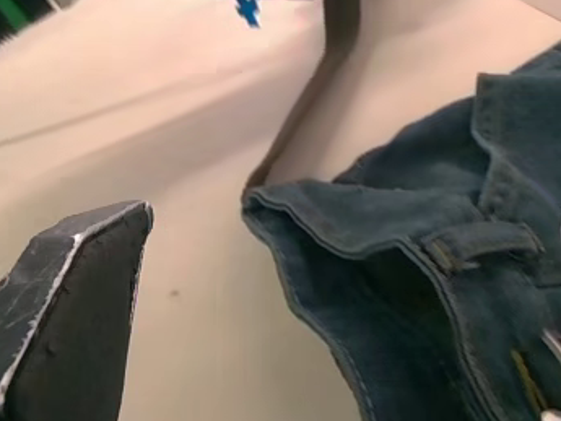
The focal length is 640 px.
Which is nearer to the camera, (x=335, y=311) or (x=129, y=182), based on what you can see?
(x=335, y=311)

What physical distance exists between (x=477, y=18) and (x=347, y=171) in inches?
6.72

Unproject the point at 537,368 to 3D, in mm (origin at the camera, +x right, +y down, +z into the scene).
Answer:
(75, 46, 186)

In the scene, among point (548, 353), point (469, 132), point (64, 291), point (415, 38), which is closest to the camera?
point (64, 291)

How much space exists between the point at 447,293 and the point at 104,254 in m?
0.127

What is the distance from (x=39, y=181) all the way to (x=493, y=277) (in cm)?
28.6

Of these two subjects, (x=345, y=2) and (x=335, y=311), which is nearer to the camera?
(x=335, y=311)

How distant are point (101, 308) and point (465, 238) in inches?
5.74

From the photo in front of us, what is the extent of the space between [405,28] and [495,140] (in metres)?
0.150

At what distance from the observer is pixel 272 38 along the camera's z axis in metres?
0.441

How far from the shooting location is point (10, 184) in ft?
1.293

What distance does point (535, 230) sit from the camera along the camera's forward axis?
238mm

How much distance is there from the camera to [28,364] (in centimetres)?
6.4

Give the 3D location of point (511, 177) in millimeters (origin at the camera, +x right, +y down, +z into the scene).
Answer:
(96, -13, 258)

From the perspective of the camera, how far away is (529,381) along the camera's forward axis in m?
0.183

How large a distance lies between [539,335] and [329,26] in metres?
0.274

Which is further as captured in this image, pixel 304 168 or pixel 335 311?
pixel 304 168

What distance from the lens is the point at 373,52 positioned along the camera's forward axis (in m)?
0.399

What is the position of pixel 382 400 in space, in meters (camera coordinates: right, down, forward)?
(0.031, 0.056, 0.193)

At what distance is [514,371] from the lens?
0.183 m

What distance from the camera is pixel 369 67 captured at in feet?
1.272

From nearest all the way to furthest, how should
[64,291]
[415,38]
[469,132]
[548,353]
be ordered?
[64,291] → [548,353] → [469,132] → [415,38]

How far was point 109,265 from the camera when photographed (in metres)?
0.085
